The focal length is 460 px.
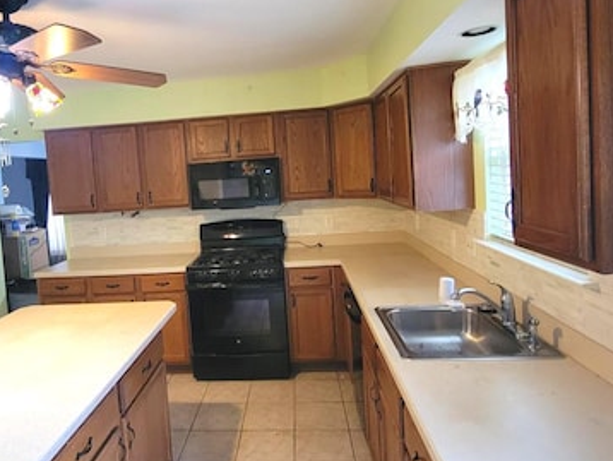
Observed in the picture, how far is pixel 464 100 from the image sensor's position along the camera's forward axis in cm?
232

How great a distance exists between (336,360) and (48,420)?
2.73m

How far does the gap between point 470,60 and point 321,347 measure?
224 cm

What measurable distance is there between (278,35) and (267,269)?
165 centimetres

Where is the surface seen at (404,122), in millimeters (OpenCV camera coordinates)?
(523, -608, 2638)

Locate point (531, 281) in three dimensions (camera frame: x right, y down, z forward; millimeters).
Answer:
(847, 189, 1945)

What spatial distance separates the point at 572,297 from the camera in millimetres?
1688

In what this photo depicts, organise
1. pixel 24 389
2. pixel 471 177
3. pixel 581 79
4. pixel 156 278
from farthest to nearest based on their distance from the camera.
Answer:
pixel 156 278
pixel 471 177
pixel 24 389
pixel 581 79

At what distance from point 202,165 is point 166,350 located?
1513 millimetres

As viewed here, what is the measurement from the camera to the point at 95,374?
1546mm

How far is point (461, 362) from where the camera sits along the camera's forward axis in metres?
1.67

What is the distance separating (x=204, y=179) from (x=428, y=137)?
189cm

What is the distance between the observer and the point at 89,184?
3.73 metres

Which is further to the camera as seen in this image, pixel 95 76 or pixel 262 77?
pixel 262 77

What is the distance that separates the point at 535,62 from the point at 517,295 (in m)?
1.12

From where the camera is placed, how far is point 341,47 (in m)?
3.03

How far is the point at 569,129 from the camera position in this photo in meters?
1.10

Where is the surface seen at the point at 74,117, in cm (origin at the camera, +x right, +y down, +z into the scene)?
(-195, -95, 359)

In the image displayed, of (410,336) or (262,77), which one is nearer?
(410,336)

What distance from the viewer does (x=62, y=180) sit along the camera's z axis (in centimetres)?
370

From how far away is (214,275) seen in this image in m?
3.44

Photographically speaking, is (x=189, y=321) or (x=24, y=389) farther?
(x=189, y=321)

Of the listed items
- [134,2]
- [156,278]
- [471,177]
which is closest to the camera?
[134,2]
